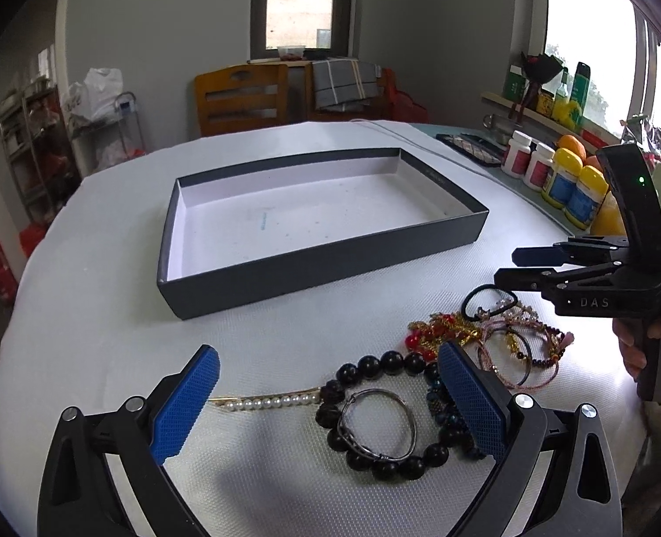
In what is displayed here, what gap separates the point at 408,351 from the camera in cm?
17.1

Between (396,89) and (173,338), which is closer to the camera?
(173,338)

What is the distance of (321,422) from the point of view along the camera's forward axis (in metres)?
0.127

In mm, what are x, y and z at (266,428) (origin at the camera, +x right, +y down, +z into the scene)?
(-36, 90, 131)

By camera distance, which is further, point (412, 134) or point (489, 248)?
point (412, 134)

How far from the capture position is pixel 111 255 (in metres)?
0.224

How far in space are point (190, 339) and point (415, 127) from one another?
2.187 feet

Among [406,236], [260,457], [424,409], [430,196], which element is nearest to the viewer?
[260,457]

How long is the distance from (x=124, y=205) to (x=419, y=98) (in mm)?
1294

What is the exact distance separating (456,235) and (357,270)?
105 millimetres

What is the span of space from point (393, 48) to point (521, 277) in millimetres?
1385

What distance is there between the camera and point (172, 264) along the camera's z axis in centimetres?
18.7

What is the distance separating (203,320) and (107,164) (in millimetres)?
1081

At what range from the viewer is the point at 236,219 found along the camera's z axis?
0.268 m

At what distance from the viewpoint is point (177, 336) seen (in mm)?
168

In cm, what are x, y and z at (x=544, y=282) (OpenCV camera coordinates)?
(14.8, 0.9, 14.4)

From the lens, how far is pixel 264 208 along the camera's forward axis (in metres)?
0.281

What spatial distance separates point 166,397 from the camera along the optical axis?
0.068m

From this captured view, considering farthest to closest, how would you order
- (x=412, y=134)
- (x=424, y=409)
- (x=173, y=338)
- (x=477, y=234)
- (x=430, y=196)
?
(x=412, y=134) → (x=430, y=196) → (x=477, y=234) → (x=173, y=338) → (x=424, y=409)

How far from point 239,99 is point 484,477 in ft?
4.307

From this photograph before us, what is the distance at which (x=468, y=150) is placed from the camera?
480 millimetres

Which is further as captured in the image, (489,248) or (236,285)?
(489,248)

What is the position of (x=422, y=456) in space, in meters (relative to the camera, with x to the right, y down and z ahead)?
(0.052, 0.106, 0.119)
